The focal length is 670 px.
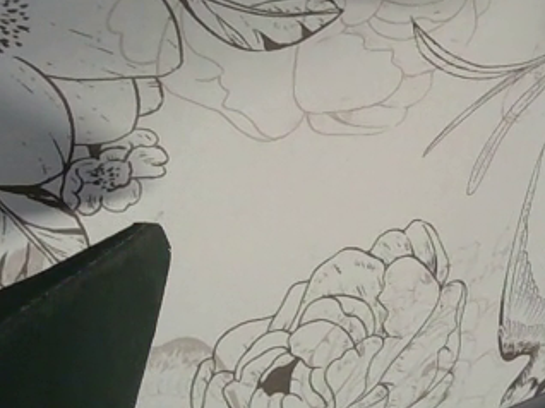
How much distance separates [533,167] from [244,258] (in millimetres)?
123

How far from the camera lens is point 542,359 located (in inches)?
13.38

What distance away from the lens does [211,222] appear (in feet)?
0.601

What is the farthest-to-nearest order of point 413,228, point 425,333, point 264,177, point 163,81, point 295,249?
point 425,333
point 413,228
point 295,249
point 264,177
point 163,81

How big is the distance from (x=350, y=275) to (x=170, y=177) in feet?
0.264

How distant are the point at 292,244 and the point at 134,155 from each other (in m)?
0.061

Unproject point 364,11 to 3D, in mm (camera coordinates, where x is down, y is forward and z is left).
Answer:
(-51, 172, -24)

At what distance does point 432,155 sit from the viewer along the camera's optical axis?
215 millimetres

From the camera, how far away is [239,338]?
21.2 centimetres

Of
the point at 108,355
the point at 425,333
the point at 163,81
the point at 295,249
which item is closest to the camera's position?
the point at 108,355

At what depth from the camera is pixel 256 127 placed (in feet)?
0.574

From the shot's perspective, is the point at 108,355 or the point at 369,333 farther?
the point at 369,333

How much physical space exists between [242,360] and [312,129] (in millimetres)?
80

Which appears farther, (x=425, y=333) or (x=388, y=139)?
(x=425, y=333)

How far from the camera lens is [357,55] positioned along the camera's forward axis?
179 mm

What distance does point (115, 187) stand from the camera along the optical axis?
0.538ft

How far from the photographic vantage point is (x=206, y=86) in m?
0.162

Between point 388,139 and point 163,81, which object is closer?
point 163,81

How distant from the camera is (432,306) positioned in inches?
10.22

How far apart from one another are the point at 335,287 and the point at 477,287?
0.259 feet

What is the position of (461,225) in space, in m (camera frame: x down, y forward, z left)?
(0.008, 0.243, -0.070)

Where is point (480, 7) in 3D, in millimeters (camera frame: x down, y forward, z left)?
(-59, 192, -62)
